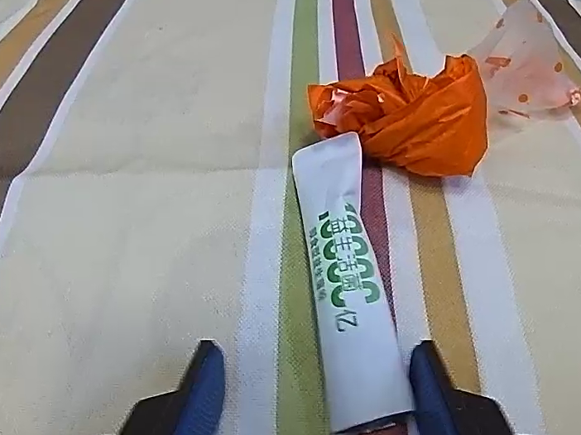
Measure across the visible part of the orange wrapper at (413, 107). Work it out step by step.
Actual span ≈ 5.8 cm
Opposite edges: (313, 85), (486, 124)
Span in the image = sqrt((486 - 313)^2 + (124 - 85)^2) = 177 px
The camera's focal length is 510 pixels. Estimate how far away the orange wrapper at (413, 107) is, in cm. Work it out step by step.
Depth = focal length * actual span / span in the image = 510 * 5.8 / 177 = 16.7 cm
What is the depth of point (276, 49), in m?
0.221
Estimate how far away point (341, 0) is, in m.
0.259
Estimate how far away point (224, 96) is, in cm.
19.5
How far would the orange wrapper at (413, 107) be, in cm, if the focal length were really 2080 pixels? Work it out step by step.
Depth = focal length * actual span / span in the image = 2080 * 5.8 / 177 = 68.2 cm
